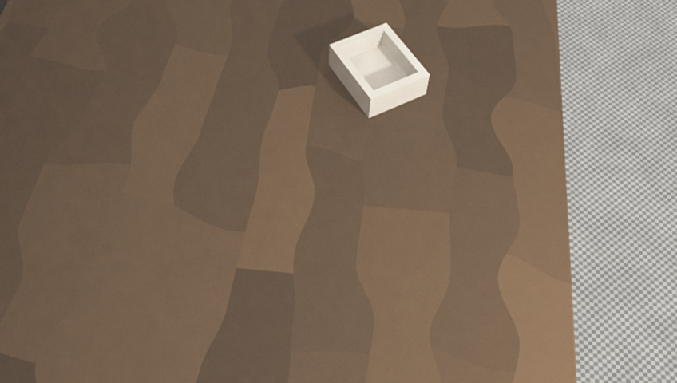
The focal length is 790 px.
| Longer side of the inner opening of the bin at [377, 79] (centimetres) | 6.3 |
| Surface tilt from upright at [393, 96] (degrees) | 0 |
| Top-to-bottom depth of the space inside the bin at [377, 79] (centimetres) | 2.0 |
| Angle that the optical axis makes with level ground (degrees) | 56 |
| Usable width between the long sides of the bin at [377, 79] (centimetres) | 5.0 |
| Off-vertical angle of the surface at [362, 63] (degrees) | 90 |
